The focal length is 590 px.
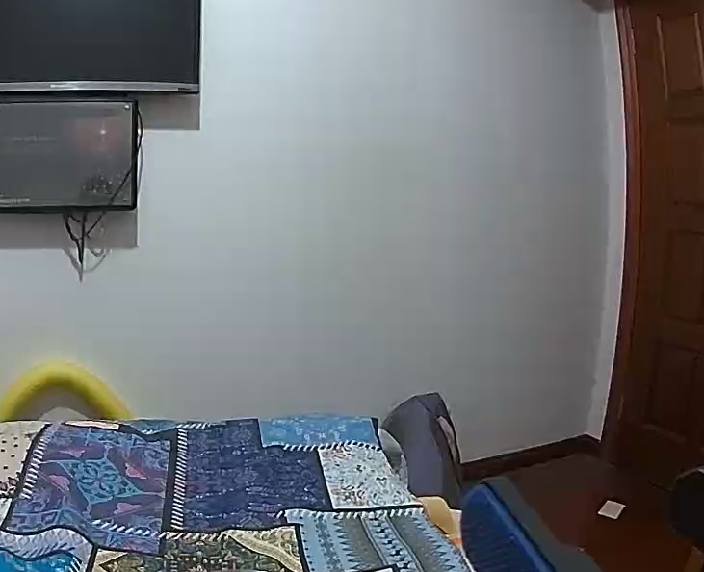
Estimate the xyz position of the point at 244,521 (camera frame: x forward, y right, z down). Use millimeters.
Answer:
(685, -125, 291)

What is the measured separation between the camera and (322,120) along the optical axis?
168.6 cm

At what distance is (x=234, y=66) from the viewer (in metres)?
1.551

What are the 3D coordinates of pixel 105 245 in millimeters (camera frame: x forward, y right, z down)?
(1449, -637, -112)

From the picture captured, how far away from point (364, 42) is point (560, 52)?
2.961ft

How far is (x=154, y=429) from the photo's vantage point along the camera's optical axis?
872 millimetres

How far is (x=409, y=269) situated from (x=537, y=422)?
0.910 meters

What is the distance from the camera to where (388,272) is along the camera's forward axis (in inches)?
72.52

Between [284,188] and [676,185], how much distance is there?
149.4 centimetres

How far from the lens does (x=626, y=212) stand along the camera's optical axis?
2226mm

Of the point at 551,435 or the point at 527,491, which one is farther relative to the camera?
the point at 551,435

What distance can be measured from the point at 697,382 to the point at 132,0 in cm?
221.6

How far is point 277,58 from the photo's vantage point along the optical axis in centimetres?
160.5

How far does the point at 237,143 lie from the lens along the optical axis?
1579 millimetres

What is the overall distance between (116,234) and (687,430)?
2075mm

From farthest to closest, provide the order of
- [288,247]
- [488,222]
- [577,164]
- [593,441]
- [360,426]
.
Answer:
[593,441]
[577,164]
[488,222]
[288,247]
[360,426]

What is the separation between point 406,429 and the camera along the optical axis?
5.708 feet

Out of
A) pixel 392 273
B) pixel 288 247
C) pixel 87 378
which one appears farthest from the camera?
pixel 392 273

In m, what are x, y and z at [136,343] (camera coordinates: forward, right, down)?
(1.515, -0.577, 0.154)

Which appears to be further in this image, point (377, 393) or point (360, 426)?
point (377, 393)

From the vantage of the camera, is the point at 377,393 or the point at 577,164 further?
the point at 577,164

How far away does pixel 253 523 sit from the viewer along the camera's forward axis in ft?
2.240

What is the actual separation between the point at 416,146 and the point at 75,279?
43.24 inches
